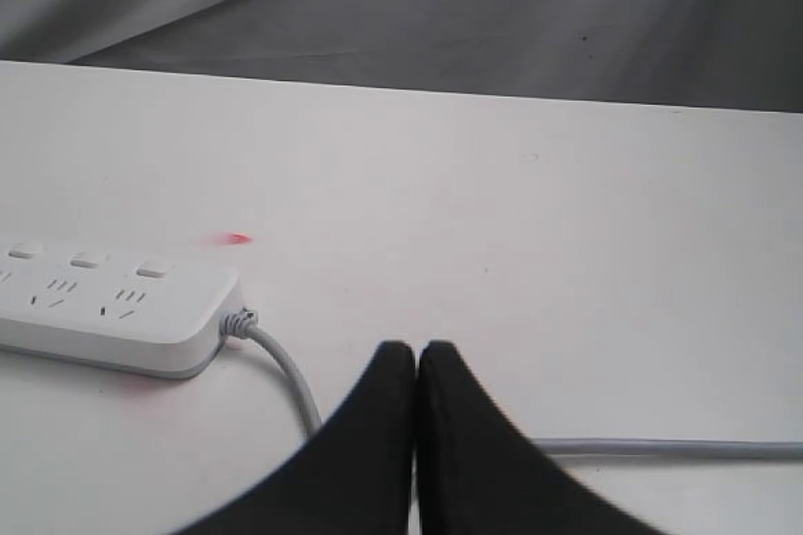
The distance separating the power strip from the fingertips is twenty-seven centimetres.
